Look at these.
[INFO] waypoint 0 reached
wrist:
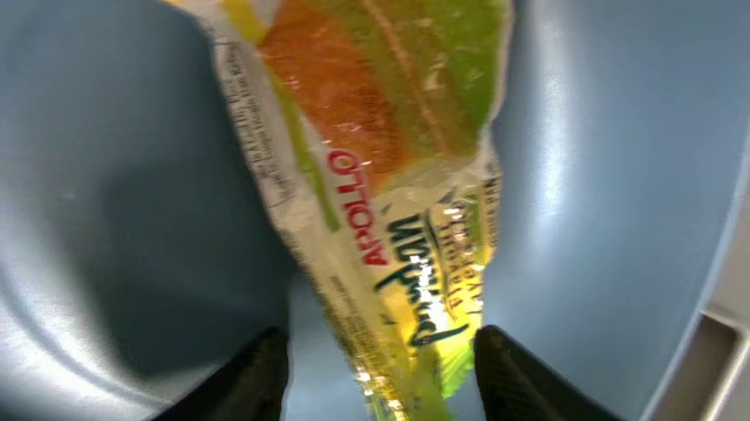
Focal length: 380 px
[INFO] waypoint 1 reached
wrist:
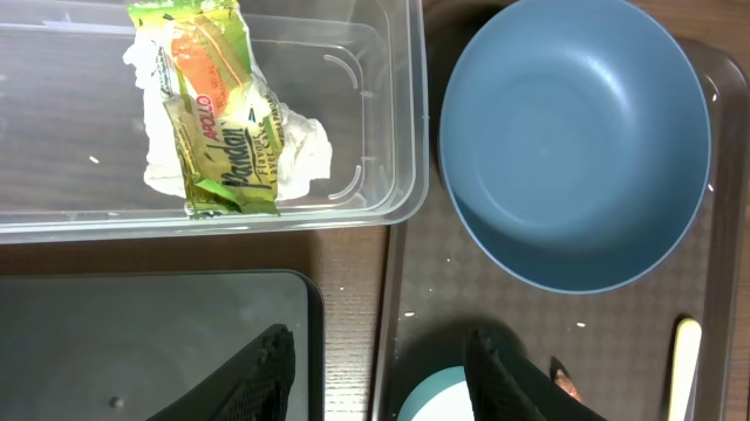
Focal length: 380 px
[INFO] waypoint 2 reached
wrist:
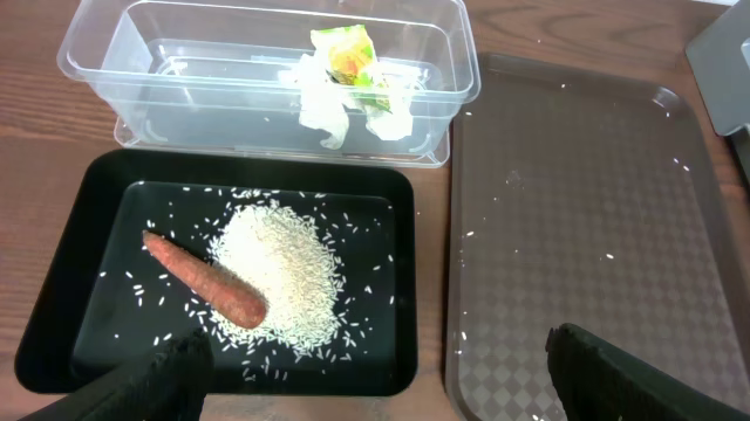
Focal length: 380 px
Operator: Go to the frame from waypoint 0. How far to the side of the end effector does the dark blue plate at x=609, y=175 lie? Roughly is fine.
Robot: 7 centimetres to the right
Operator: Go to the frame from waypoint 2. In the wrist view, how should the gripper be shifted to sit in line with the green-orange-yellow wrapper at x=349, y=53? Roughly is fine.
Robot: 3 centimetres to the left, then 5 centimetres up
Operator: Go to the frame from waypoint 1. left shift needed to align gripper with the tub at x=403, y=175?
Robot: no
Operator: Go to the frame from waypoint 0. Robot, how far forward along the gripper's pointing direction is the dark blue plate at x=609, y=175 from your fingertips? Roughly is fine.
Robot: 3 centimetres
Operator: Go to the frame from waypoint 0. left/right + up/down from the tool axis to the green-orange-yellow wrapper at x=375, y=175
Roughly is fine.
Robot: 0 centimetres to the right, then 4 centimetres up
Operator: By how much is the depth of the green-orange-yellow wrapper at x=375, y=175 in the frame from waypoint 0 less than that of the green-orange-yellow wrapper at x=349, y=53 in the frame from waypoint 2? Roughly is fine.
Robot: 30 centimetres
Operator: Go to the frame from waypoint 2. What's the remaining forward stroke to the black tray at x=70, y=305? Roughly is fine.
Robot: 16 centimetres
